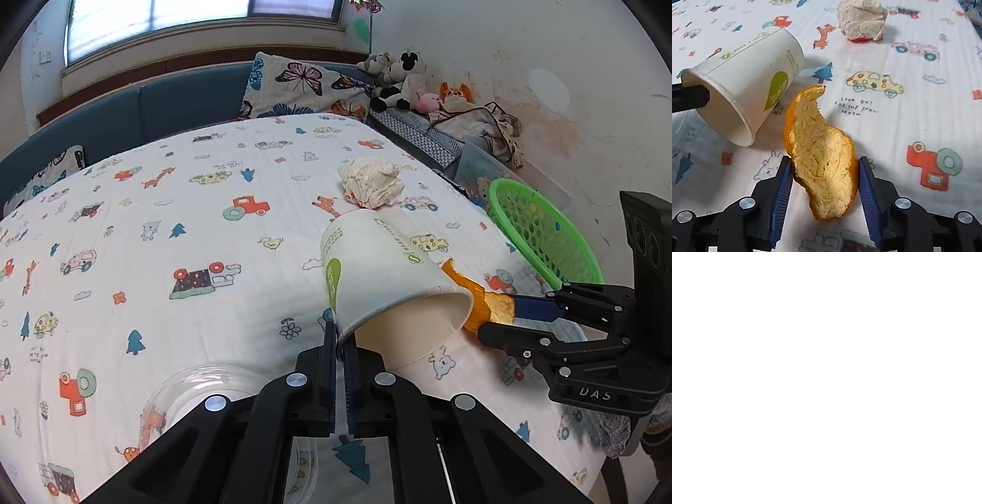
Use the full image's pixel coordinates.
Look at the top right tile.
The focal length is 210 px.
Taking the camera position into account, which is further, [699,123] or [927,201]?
[699,123]

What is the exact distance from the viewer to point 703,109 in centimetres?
14.2

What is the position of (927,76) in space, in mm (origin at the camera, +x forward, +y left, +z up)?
(178, -93, 44)

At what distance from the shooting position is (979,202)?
11.3 cm

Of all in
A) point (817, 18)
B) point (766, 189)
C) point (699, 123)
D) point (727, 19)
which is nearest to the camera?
point (766, 189)

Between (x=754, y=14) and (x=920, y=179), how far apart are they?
327mm

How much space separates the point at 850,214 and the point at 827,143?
49mm

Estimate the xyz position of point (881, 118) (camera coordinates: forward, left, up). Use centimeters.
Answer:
(16.2, -4.2, 0.6)

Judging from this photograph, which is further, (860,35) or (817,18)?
(817,18)

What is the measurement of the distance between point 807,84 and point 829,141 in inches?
3.39

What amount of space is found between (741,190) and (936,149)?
14.6 centimetres

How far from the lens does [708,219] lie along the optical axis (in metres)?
0.07

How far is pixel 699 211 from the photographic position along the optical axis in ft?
0.45

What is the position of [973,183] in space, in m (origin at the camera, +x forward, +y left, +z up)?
(0.121, -0.102, -0.042)

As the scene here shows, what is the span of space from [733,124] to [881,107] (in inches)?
4.46

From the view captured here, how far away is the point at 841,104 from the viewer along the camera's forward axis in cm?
17.5

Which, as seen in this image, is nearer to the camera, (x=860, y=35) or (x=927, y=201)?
(x=927, y=201)

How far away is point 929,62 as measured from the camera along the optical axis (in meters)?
0.19

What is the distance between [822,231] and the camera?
0.12m

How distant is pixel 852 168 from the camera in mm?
117

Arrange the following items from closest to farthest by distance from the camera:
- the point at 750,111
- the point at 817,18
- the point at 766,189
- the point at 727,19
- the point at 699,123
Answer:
the point at 766,189 → the point at 750,111 → the point at 699,123 → the point at 817,18 → the point at 727,19

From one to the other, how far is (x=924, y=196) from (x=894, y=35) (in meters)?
0.18

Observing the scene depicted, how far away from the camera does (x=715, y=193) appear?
14.5cm
